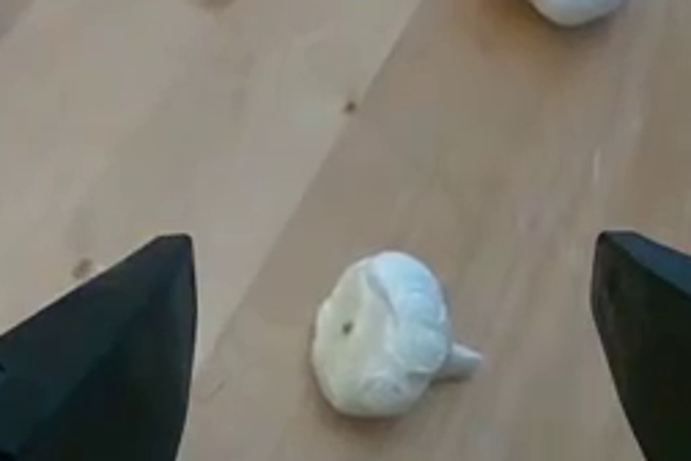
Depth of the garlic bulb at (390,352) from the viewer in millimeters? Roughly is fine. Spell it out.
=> one hundred ninety-one millimetres
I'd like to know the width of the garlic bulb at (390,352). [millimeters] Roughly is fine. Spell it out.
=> thirty-four millimetres
